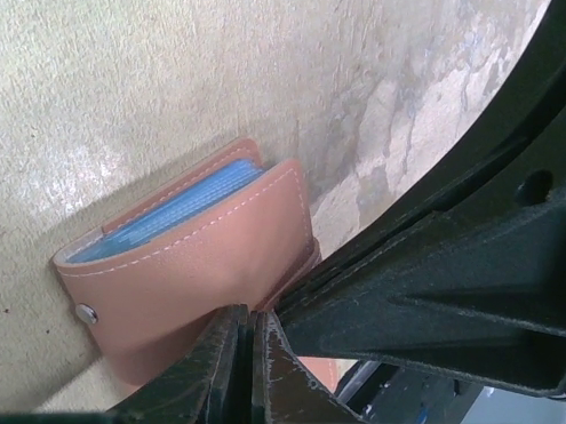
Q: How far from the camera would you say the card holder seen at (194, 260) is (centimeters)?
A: 13.1
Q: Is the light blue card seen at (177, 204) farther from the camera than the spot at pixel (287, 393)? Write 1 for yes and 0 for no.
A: 1
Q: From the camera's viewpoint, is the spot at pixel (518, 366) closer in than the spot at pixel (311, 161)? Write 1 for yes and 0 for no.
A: 1
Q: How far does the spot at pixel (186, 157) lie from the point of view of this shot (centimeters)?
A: 14.9
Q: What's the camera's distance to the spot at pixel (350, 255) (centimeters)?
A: 13.8
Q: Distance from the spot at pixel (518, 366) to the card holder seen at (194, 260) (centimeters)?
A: 9.6
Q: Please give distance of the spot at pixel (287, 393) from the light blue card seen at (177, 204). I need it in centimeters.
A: 7.6
